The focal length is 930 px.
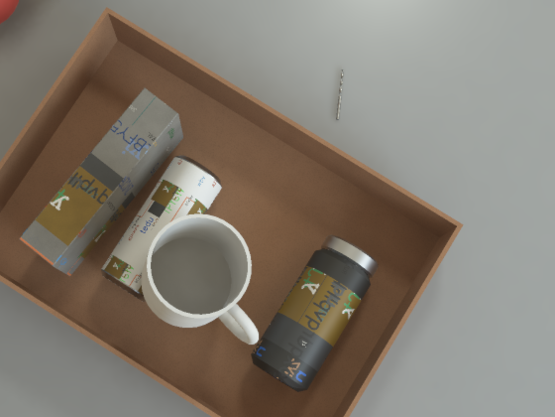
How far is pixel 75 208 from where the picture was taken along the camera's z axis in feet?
2.653

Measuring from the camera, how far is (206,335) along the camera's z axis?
34.69 inches

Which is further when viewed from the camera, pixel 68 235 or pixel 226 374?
pixel 226 374

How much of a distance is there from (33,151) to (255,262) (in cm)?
23.6

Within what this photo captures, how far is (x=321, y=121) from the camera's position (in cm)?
92.5

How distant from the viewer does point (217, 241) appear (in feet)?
2.699

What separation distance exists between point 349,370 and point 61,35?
0.434 m

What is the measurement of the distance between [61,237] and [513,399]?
44.6 cm

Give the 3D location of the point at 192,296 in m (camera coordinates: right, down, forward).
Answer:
(-0.076, 0.079, 0.835)

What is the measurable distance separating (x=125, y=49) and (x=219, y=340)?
30.2 centimetres

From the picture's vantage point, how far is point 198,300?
0.835m

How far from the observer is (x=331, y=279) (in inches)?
32.89

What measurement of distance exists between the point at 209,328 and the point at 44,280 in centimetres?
16.4

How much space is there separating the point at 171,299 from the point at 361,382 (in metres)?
0.183

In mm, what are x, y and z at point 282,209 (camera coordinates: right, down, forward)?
(5, 1, 905)

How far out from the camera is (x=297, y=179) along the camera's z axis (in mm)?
911

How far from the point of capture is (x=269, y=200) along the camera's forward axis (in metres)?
0.906

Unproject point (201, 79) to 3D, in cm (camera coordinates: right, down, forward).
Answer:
(-7.2, -12.1, 88.2)

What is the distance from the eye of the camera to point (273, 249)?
0.898 metres
